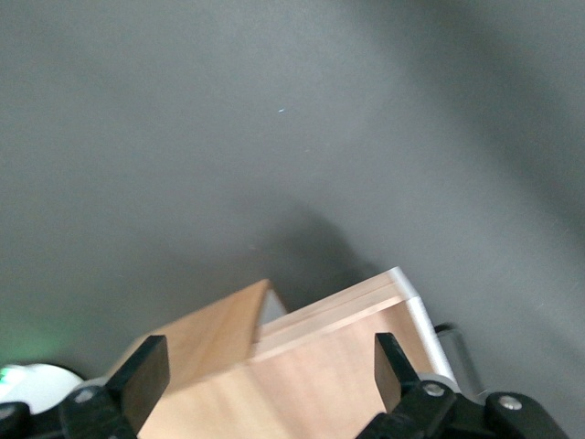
TCP to the box @ (x=275, y=385) along tool axis (mm)	279
wrist cam up-down from the gripper's centerline to the box @ (x=275, y=385) (mm; count down as positive)	+173
